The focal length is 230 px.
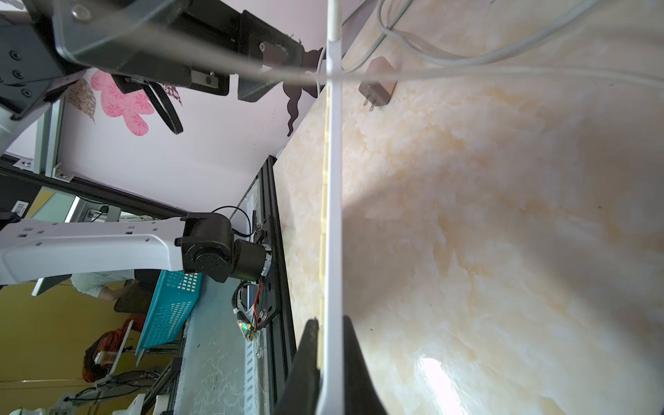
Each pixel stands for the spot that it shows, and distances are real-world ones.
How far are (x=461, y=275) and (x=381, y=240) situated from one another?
3.32 inches

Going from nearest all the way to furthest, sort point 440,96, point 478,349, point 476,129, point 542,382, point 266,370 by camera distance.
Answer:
point 542,382
point 478,349
point 476,129
point 440,96
point 266,370

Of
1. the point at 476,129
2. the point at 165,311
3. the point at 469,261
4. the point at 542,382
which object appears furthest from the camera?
the point at 165,311

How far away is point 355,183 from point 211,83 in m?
0.199

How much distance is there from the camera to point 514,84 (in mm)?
202

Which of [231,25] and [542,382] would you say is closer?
[542,382]

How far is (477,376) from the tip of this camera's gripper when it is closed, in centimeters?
13.6

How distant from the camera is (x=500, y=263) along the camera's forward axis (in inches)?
6.62

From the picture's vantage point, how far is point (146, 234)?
12.93 inches

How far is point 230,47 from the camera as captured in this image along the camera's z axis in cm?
20.8

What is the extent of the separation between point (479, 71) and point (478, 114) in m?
0.049

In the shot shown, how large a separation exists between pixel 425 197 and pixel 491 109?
0.092m

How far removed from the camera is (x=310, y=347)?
0.076 meters

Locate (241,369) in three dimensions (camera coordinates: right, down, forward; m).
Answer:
(-0.139, 0.267, 0.392)

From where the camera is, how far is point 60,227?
1.009ft

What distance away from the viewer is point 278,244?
444 mm

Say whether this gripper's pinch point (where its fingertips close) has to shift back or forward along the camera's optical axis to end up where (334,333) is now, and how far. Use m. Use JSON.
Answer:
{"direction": "back", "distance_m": 0.041}

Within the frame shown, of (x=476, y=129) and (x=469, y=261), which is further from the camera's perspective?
(x=476, y=129)

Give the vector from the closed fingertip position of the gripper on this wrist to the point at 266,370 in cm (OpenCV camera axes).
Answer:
(-8.4, 18.0, 24.1)

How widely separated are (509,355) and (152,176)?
0.768m

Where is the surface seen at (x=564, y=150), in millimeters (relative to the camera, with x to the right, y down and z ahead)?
(168, -32, 161)

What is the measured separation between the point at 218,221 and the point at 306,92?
1.229 ft

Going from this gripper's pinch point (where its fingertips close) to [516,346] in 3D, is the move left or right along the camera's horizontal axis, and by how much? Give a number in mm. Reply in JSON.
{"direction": "right", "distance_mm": 122}

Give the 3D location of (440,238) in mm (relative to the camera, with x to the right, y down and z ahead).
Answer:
(104, 32, 206)

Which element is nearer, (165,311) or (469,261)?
(469,261)

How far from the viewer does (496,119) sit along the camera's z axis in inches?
8.00

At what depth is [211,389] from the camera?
452 millimetres
